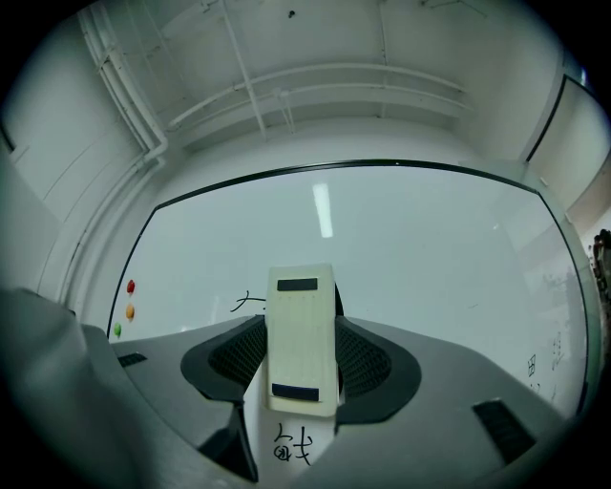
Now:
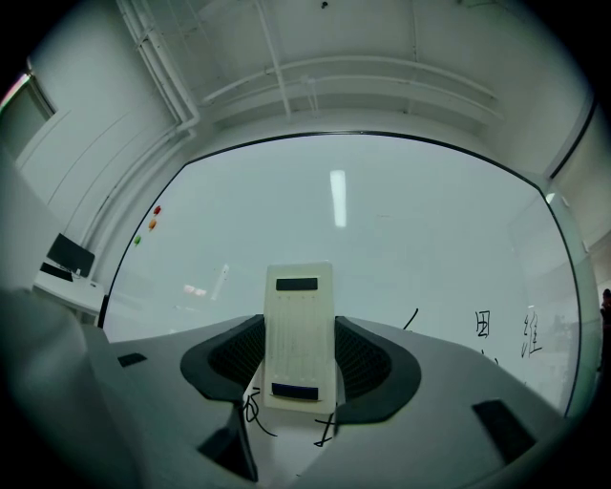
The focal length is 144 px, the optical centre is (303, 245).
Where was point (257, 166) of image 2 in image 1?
[273, 227]
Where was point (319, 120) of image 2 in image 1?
[295, 135]
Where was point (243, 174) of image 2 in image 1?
[254, 242]
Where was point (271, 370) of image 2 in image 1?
moved
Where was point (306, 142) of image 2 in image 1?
[336, 181]
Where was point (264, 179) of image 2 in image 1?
[301, 257]
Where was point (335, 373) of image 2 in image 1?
on the gripper
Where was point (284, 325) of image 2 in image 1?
moved
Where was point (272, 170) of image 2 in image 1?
[306, 238]
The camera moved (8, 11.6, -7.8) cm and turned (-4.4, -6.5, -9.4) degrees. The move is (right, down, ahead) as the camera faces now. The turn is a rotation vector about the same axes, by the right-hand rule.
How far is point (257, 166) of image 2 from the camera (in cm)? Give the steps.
Same point in image 1: (273, 227)
Lens distortion: too large to triangulate
Depth: about 25.8 cm
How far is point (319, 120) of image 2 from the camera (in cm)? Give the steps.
Same point in image 1: (295, 135)
Lens distortion: too large to triangulate
Depth: about 117.2 cm
